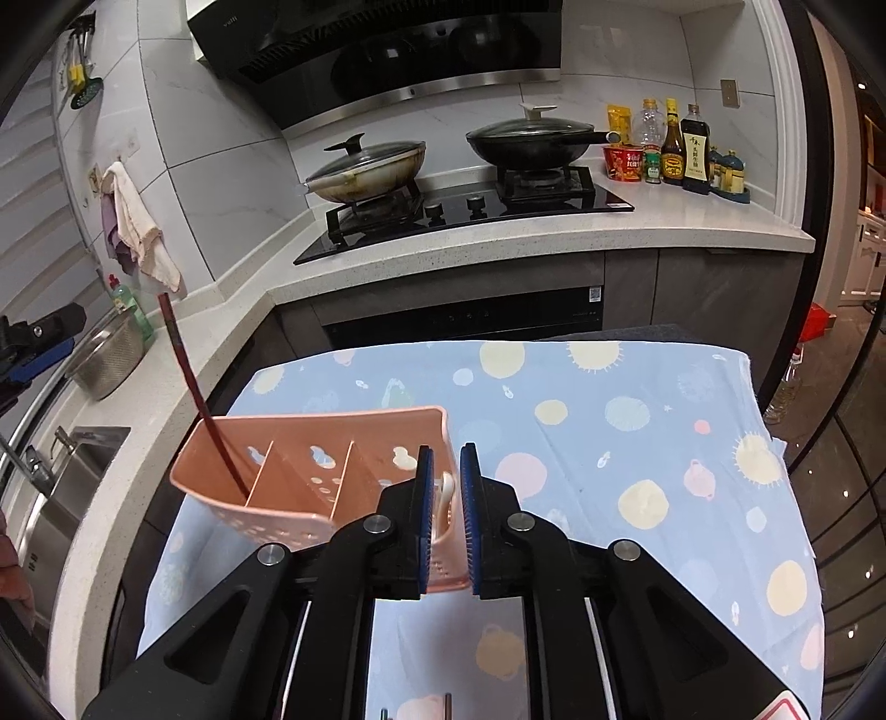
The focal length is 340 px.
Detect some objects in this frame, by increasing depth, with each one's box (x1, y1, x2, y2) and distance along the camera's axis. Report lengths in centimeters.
brown chopstick: [158, 292, 249, 501]; 17.5 cm
pink plastic basket: [170, 407, 468, 591]; 22.5 cm
black frying pan: [467, 131, 620, 171]; 62.0 cm
dark sauce bottle: [681, 104, 711, 194]; 64.8 cm
white wok with lid: [306, 133, 426, 204]; 65.6 cm
dark sauce bottle: [661, 98, 686, 186]; 66.8 cm
black gas stove: [294, 166, 634, 265]; 78.0 cm

